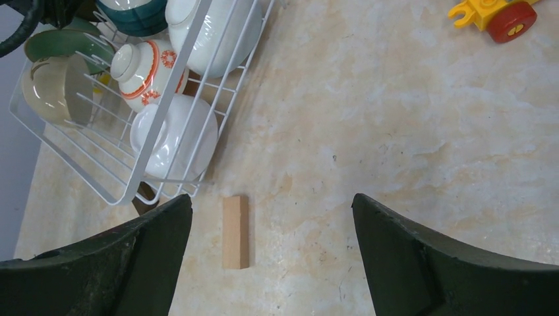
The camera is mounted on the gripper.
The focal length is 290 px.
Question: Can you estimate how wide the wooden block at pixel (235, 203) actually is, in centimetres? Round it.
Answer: Approximately 3 centimetres.

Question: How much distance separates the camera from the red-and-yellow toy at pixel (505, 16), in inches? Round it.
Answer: It's roughly 8 inches from the lens.

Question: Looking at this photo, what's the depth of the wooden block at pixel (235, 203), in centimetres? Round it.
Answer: I'd say 31 centimetres.

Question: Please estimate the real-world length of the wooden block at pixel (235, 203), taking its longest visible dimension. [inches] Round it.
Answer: I'd put the wooden block at pixel (235, 203) at 3 inches.

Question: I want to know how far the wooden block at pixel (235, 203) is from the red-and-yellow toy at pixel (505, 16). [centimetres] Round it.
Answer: About 28 centimetres, straight-line.

